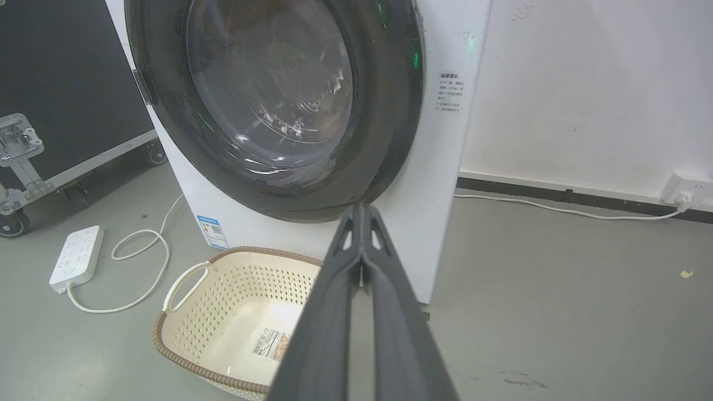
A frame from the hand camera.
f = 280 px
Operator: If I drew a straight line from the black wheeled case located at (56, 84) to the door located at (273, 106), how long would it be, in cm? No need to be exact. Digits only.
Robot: 91
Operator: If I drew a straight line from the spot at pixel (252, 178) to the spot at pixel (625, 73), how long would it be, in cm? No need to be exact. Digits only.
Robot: 97
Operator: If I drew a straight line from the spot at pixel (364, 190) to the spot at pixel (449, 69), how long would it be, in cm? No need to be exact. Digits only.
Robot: 20
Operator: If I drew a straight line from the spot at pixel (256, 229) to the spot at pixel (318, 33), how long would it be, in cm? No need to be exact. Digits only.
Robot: 45
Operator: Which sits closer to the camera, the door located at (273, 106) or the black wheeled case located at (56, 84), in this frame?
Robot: door
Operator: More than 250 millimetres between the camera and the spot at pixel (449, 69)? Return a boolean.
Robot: true
